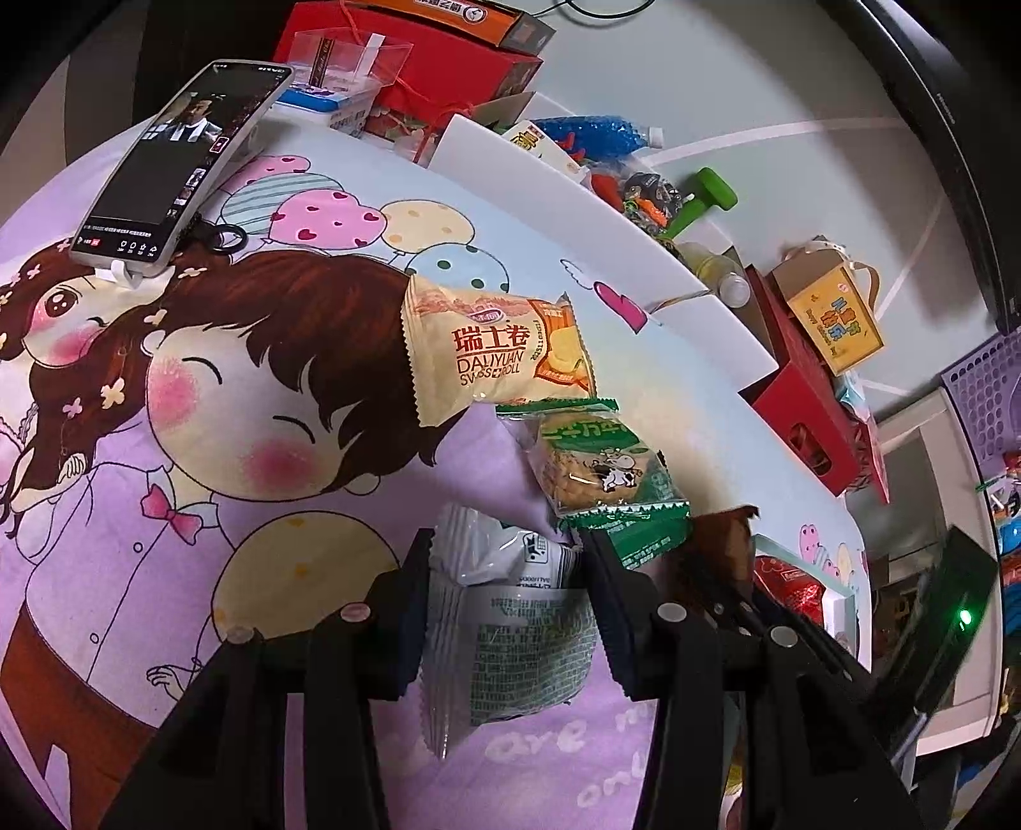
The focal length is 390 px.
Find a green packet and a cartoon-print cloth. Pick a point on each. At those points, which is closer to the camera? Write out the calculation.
Green packet: pixel (600, 477), depth ~ 14.8 cm
Cartoon-print cloth: pixel (217, 453), depth ~ 10.9 cm
Comparison: 10.9 < 14.8
Closer to the camera: cartoon-print cloth
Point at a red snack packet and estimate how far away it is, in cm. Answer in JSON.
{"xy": [799, 592], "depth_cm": 19.6}
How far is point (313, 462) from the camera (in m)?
0.13
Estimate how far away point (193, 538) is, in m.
0.10
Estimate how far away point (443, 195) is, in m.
0.23
